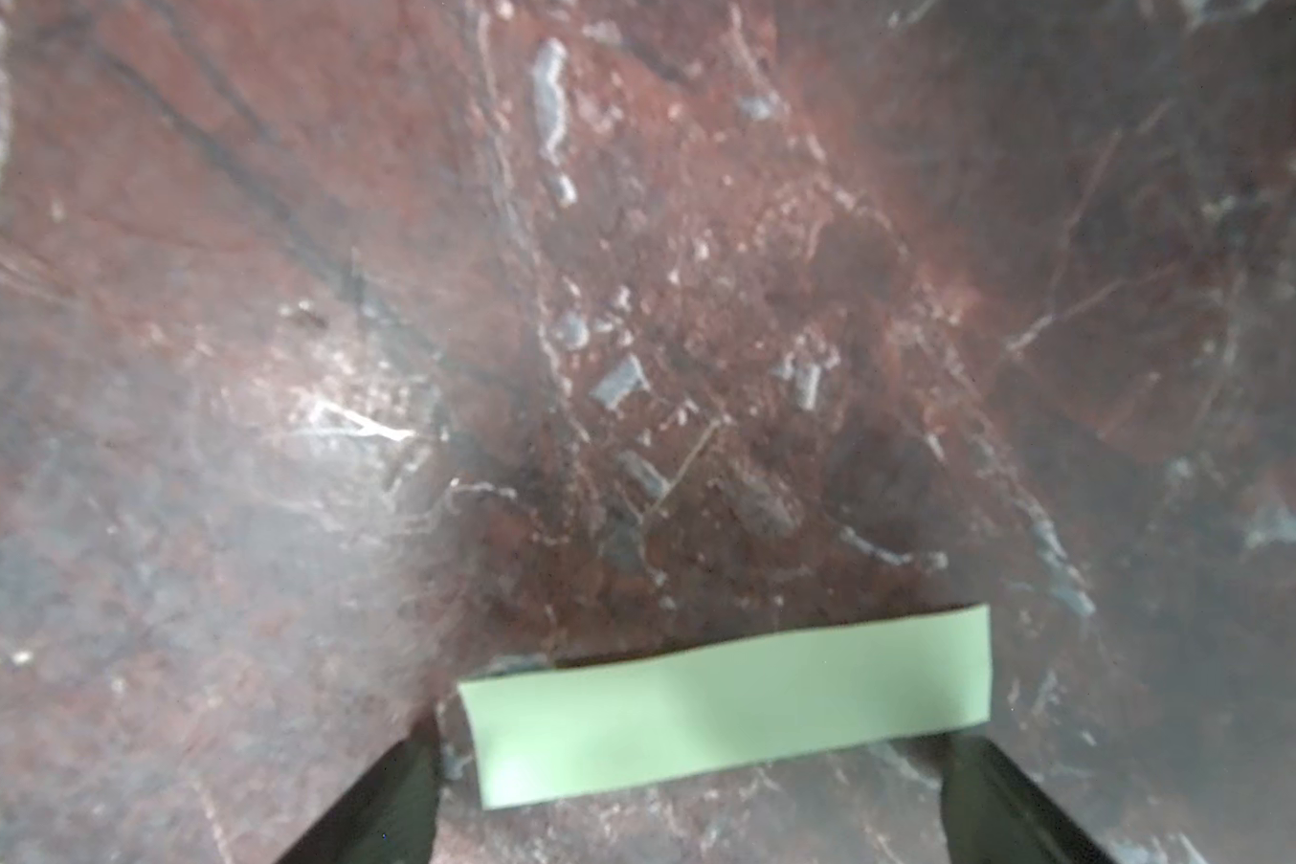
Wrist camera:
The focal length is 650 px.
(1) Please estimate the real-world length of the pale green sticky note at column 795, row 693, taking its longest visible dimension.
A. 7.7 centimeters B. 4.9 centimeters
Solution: A
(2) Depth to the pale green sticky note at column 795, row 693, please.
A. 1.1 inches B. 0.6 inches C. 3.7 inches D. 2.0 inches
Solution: C
